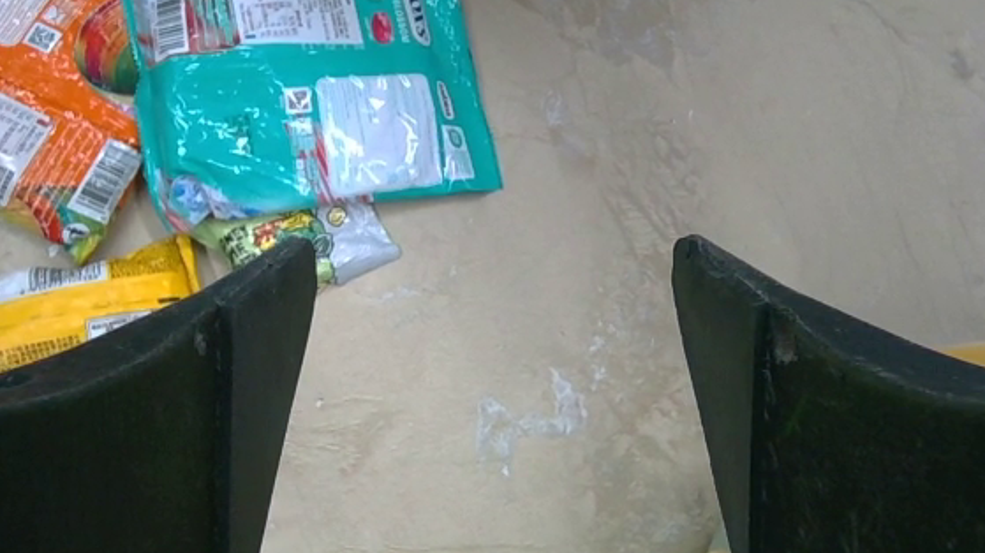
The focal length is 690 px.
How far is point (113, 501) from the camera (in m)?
0.072
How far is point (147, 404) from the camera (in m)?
0.079
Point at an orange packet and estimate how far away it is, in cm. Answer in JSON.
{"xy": [25, 141], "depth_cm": 30.1}
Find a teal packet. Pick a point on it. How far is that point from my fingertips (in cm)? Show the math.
Where the fingertips would meet: at (492, 250), depth ≈ 15.0 cm
Teal packet: at (300, 87), depth ≈ 33.1 cm
Ahead = object depth − fingertip depth = 33.1 − 15.0 = 18.1 cm
Right of the fingertips ≈ -9.4 cm
Down from the fingertips ≈ -5.9 cm
Straight-line distance = √(ahead² + right² + down²) = √(18.1² + (-9.4)² + (-5.9)²) = 21.2 cm
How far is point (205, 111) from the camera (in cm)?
31.5
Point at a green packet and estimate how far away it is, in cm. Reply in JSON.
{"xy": [351, 242], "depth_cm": 34.4}
